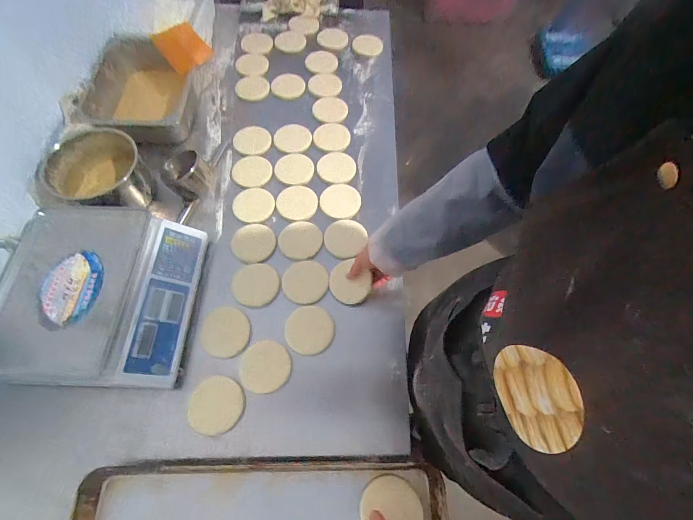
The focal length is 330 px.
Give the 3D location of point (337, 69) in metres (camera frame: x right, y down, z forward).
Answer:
(-0.030, -0.611, 1.050)

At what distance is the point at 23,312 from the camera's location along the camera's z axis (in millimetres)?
589

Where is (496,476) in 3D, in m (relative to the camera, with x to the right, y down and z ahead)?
(0.177, 0.255, 0.386)

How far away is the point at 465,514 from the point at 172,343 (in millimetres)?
723

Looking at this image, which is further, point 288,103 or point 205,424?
point 288,103

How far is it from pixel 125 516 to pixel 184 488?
3.63 inches

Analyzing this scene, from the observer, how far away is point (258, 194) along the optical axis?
0.833 metres

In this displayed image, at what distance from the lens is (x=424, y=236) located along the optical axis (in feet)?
1.778

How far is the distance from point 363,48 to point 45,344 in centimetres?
114.2

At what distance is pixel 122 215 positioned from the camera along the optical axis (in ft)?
2.206

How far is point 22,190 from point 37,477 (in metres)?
0.577

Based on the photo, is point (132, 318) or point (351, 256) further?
point (351, 256)

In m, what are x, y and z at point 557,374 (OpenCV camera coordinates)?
(0.158, 0.086, 0.246)

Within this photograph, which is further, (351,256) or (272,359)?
(351,256)

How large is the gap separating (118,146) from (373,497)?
0.935 m

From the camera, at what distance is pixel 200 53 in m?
0.944

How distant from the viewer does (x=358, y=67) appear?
3.477ft

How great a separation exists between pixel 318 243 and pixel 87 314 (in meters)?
0.464

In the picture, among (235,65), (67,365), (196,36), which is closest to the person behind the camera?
(67,365)

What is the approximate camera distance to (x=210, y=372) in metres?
0.656

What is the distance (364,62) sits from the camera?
108.6 cm

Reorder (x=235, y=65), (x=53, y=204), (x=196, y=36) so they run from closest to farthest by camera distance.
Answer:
(x=53, y=204)
(x=196, y=36)
(x=235, y=65)

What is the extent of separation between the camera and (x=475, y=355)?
16.46 inches
